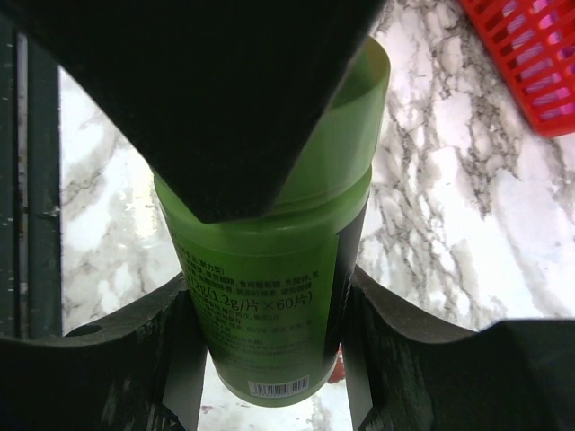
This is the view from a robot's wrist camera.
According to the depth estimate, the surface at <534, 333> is 3.4 cm from the camera.
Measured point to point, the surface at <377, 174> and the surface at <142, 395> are 28.8 cm apart.
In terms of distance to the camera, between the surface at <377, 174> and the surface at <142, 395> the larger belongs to the surface at <377, 174>.
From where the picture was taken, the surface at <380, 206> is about 32.4 cm away.
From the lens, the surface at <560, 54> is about 28.3 cm away.
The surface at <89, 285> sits 28.6 cm from the camera.
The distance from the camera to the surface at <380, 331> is 7.8 cm.
